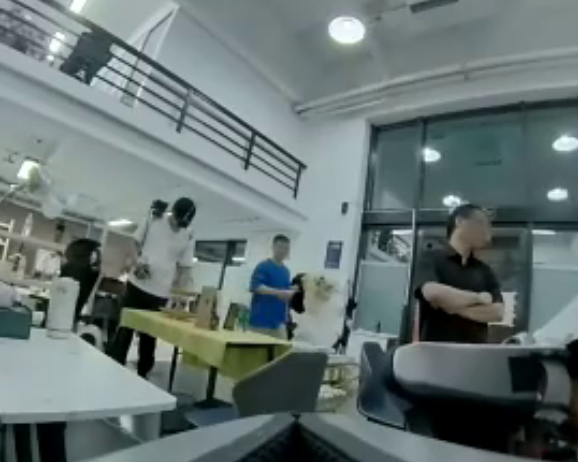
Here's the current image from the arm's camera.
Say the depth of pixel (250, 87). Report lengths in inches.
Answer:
207.5 inches
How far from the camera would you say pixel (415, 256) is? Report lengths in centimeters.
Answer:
466.3 centimeters
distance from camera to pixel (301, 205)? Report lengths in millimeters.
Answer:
5906 millimeters
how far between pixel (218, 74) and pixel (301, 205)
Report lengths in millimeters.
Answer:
2627 millimeters
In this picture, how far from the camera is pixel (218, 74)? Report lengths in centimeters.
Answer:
475.3 centimeters
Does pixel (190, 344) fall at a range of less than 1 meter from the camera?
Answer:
No
